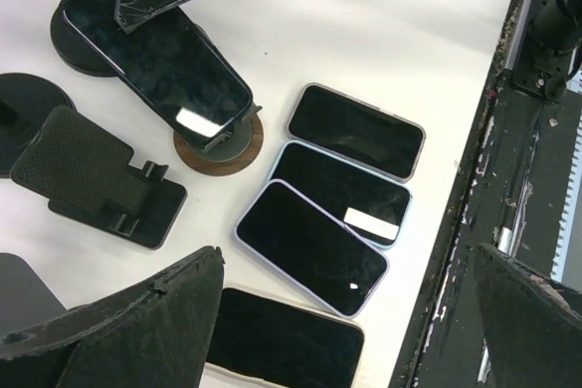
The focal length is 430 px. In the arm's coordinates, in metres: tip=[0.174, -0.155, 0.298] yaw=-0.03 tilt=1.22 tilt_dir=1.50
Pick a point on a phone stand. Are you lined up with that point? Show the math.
Phone stand: pixel (114, 196)
Where the gripper would land, going straight down: (316, 314)
Offset right in the image ≈ -0.174 m
Offset up in the image ≈ 0.091 m
Image right, in the arm's axes = (cos(yaw), sin(yaw)) = (cos(-0.03), sin(-0.03)) = (1.000, -0.030)
Image up, in the arm's axes = (-sin(yaw), cos(yaw)) = (0.030, 1.000)
Move = offset right × image right + offset up × image up = -0.174 × (1.000, -0.030) + 0.091 × (0.030, 1.000) = (-0.171, 0.096) m
New position = tip + move = (0.174, -0.155) + (-0.171, 0.096) = (0.003, -0.059) m
Length of the move = √((-0.171)² + 0.096²) = 0.196 m
Lined up (within 0.02 m)? 0.196 ≥ 0.02, so no
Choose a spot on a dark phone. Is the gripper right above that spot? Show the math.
Dark phone: pixel (337, 123)
Where the gripper would land, going straight down: (316, 314)
Offset right in the image ≈ 0.020 m
Offset up in the image ≈ 0.208 m
Image right, in the arm's axes = (cos(yaw), sin(yaw)) = (cos(-0.03), sin(-0.03)) = (1.000, -0.030)
Image up, in the arm's axes = (-sin(yaw), cos(yaw)) = (0.030, 1.000)
Move = offset right × image right + offset up × image up = 0.020 × (1.000, -0.030) + 0.208 × (0.030, 1.000) = (0.026, 0.207) m
New position = tip + move = (0.174, -0.155) + (0.026, 0.207) = (0.200, 0.052) m
Length of the move = √(0.026² + 0.207²) = 0.209 m
Lined up (within 0.02 m)? 0.209 ≥ 0.02, so no
